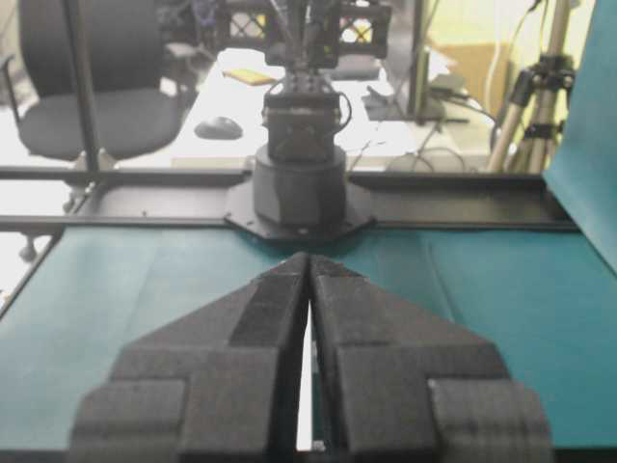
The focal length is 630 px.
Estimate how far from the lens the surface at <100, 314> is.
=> ~18.6in
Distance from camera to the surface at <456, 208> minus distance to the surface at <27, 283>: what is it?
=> ~5.5in
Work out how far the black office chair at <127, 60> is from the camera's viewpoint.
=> ~70.8in
